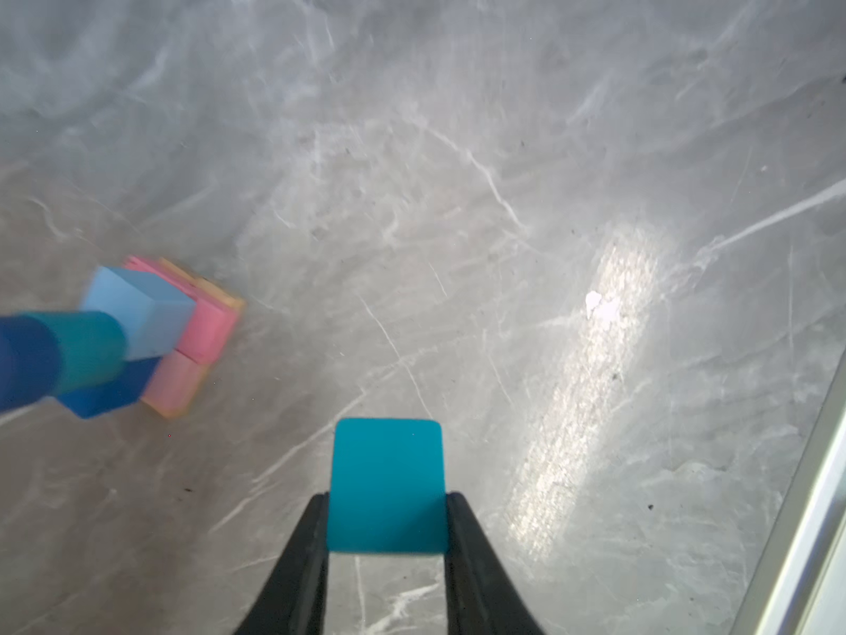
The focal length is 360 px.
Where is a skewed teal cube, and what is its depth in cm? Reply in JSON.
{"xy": [387, 481], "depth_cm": 9.1}
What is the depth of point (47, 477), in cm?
22.6
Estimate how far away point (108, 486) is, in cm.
22.1
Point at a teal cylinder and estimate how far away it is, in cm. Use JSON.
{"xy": [88, 334], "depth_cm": 13.5}
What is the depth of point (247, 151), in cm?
21.2
